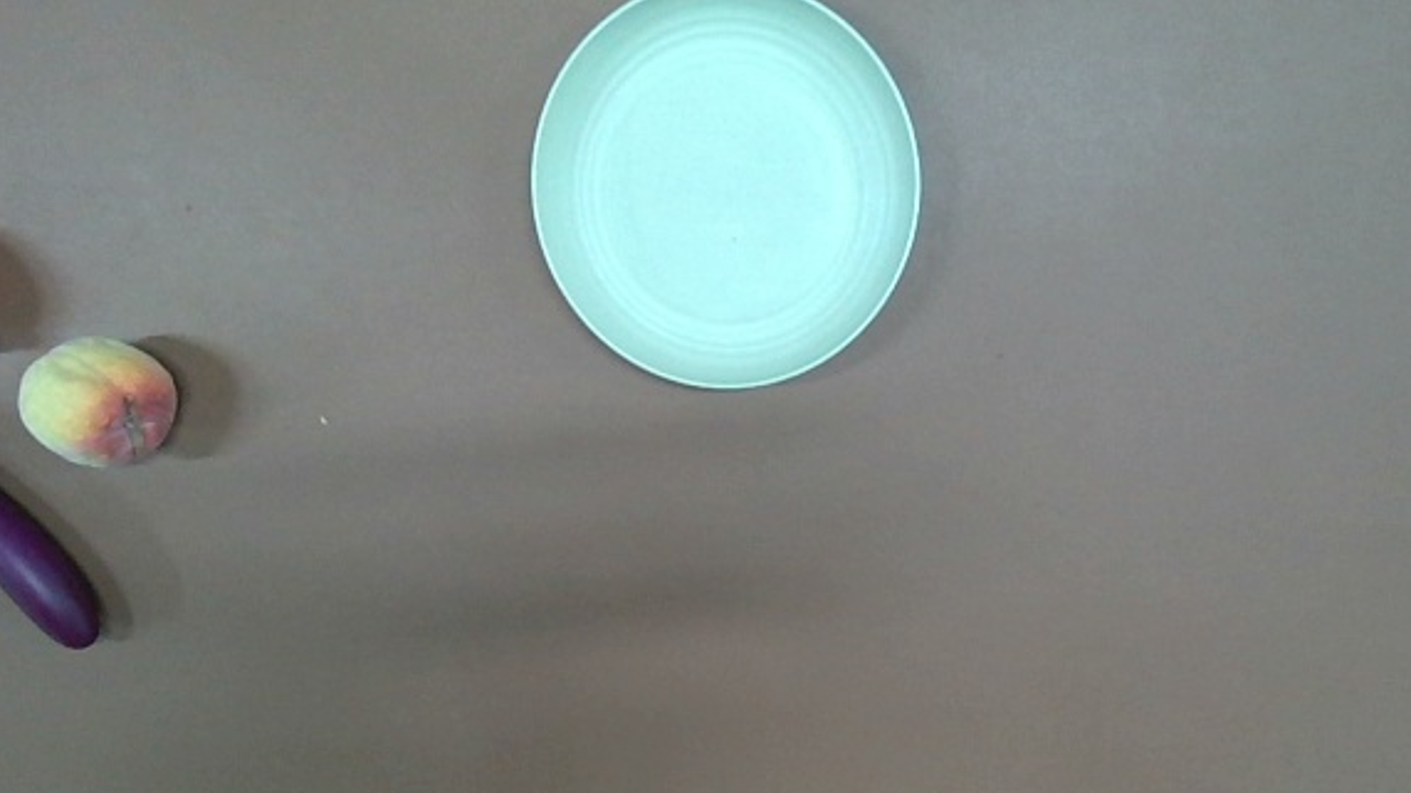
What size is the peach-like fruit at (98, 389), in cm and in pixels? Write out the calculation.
True size ~ 7.7 cm
Edge pixels: (98, 339), (98, 465)
Apparent size = 465 - 339 = 126 px
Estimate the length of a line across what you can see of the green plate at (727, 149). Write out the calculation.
True size ~ 22.4 cm
Edge pixels: (532, 182), (918, 182)
Apparent size = 918 - 532 = 386 px
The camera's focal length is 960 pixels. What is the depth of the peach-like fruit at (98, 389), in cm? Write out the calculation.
Distance from the camera = focal length * true size / apparent size = 960 * 7.7 / 126 = 58.7 cm
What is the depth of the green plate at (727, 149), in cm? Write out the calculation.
Distance from the camera = focal length * true size / apparent size = 960 * 22.4 / 386 = 55.7 cm
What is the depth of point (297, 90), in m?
0.565
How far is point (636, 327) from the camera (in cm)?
58.7
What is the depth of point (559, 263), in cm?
56.7
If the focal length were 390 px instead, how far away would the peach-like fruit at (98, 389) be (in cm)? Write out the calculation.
Distance from the camera = focal length * true size / apparent size = 390 * 7.7 / 126 = 23.8 cm
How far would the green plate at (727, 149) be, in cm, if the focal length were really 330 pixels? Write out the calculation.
Distance from the camera = focal length * true size / apparent size = 330 * 22.4 / 386 = 19.2 cm
